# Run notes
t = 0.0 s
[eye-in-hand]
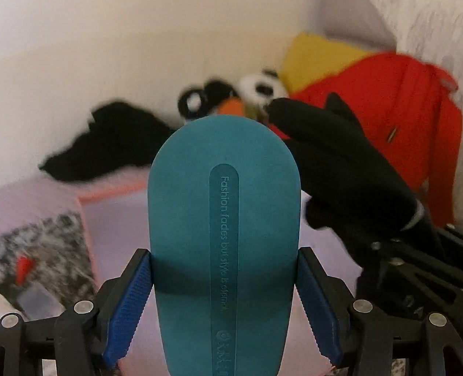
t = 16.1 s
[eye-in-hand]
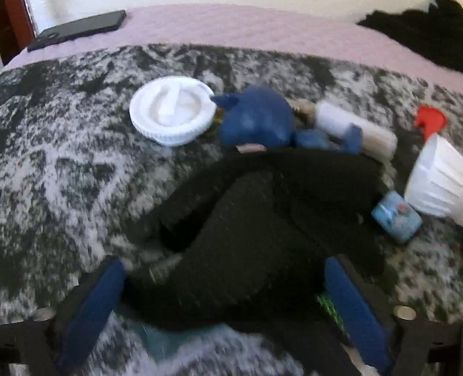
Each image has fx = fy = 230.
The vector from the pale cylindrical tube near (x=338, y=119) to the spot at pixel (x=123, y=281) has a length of 6.6 inches.
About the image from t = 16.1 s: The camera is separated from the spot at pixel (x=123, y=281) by 4.1 inches.
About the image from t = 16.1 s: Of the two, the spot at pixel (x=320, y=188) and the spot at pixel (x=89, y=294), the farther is the spot at pixel (x=320, y=188).
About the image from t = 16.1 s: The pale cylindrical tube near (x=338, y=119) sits 6.1 inches from the camera.
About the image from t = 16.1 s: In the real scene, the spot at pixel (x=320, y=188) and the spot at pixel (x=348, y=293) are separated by 2.4 inches, point to point.
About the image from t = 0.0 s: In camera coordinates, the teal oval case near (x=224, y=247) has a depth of 4.2 inches.
